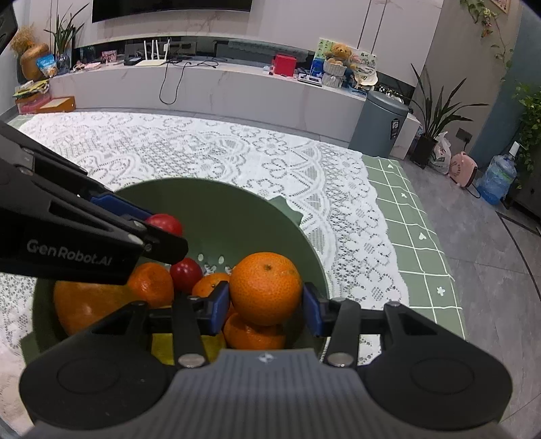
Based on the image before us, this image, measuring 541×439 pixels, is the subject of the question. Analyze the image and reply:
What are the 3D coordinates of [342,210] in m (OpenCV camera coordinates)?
(0.107, -0.023, 0.346)

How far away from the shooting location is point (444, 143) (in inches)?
57.02

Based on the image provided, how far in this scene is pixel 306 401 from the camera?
1.57 inches

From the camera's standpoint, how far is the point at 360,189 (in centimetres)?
39.5

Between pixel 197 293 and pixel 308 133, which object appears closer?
pixel 197 293

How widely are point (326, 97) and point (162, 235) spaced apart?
1.484 metres

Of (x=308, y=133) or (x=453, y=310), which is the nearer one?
(x=453, y=310)

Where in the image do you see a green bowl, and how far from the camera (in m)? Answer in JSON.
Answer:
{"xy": [236, 202], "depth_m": 0.212}

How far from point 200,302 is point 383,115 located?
136.1 cm

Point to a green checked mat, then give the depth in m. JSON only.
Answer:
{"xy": [405, 220], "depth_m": 0.361}

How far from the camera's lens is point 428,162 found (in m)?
1.564

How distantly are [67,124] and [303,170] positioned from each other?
0.554 meters

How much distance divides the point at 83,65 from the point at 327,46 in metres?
1.829

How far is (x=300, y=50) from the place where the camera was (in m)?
1.372

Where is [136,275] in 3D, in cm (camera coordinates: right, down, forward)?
(-10.2, 3.8, 17.9)

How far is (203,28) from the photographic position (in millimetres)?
1260

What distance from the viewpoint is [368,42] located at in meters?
1.229

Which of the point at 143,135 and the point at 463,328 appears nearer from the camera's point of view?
the point at 463,328

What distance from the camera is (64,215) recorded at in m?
0.065
